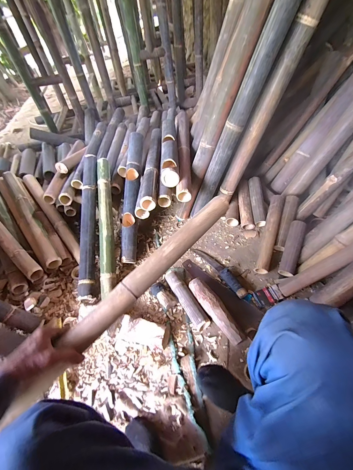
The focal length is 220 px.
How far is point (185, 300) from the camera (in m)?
0.783
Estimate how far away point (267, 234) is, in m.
0.894
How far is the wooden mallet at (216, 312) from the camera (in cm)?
76.3
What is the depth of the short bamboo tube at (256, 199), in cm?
102.9
